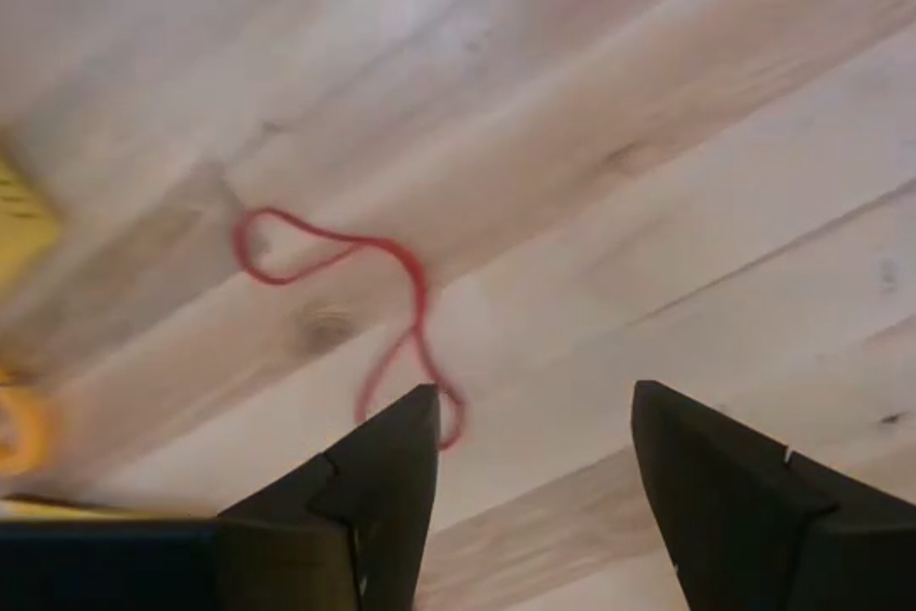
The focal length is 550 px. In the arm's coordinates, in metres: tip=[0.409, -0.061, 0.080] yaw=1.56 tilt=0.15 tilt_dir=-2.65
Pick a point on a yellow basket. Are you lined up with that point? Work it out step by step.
Yellow basket: pixel (0, 221)
Spot straight below the gripper: (539, 309)
Offset right in the picture ≈ -0.177 m
Offset up in the picture ≈ 0.034 m
Picture right, in the arm's axes = (cos(yaw), sin(yaw)) = (cos(1.56), sin(1.56)) = (0.011, 1.000)
Picture up, in the arm's axes = (-sin(yaw), cos(yaw)) = (-1.000, 0.011)
Move = offset right * picture right + offset up * picture up = -0.177 * (0.011, 1.000) + 0.034 * (-1.000, 0.011) = (-0.036, -0.177) m
Goal = tip + move = (0.409, -0.061) + (-0.036, -0.177) = (0.373, -0.238) m
Distance to move = sqrt((-0.036)^2 + (-0.177)^2) = 0.181 m
Lined up (within 0.02 m)? 0.181 >= 0.02, so no
